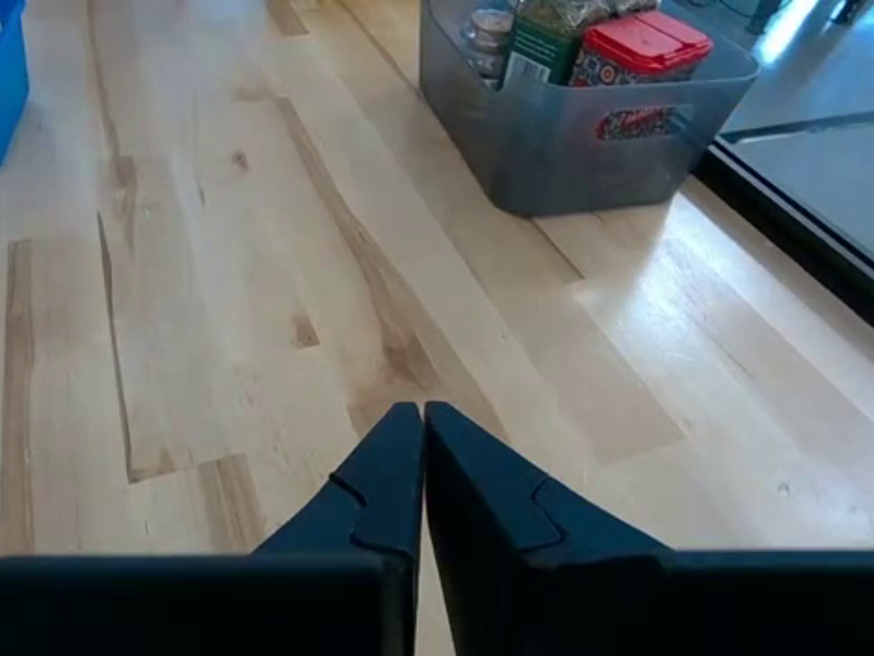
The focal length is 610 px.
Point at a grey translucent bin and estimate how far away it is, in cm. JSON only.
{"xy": [551, 170], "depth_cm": 32.3}
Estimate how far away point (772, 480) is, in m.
0.24
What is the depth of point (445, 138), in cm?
40.1
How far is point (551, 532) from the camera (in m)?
0.06
